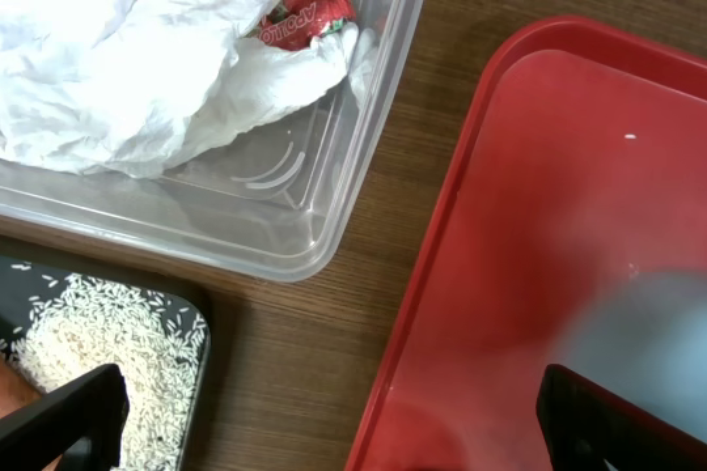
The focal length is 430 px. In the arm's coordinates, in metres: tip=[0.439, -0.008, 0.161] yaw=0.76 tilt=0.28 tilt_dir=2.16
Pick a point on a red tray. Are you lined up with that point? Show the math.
Red tray: at (598, 194)
Spot straight below the gripper: (320, 244)
Offset right in the picture ≈ 0.172 m
Offset up in the picture ≈ 0.032 m
Picture right, in the arm's axes = (cos(yaw), sin(yaw)) = (cos(0.76), sin(0.76)) = (0.725, 0.689)
Picture up, in the arm's axes = (-sin(yaw), cos(yaw)) = (-0.689, 0.725)
Move = offset right × picture right + offset up × picture up = 0.172 × (0.725, 0.689) + 0.032 × (-0.689, 0.725) = (0.103, 0.142) m
Goal = tip + move = (0.439, -0.008) + (0.103, 0.142) = (0.542, 0.134) m
Length of the move = √(0.103² + 0.142²) = 0.175 m
Lined up (within 0.02 m)? 0.175 ≥ 0.02, so no
